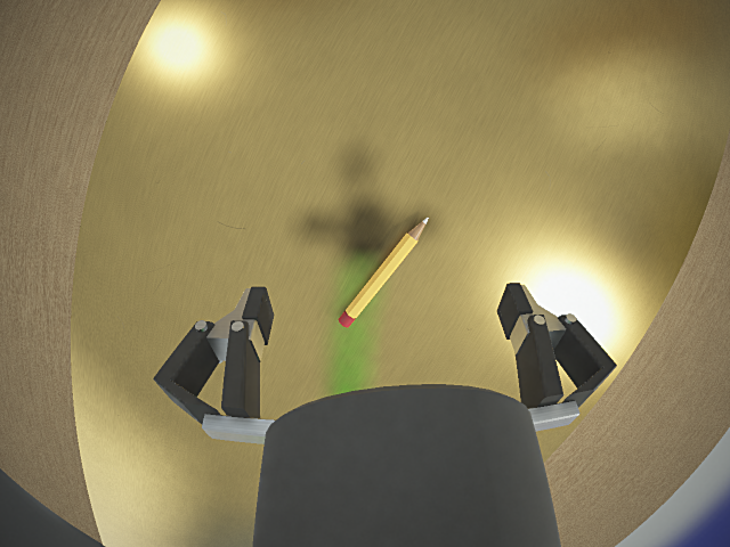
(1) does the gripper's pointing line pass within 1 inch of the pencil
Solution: no
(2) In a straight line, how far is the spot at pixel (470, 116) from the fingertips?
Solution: 6.4 inches
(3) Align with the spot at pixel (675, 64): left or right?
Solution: right
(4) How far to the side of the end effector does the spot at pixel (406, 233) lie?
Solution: right by 0.9 inches
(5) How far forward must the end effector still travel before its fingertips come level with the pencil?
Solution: 3.4 inches
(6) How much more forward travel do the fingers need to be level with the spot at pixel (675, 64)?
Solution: 7.3 inches
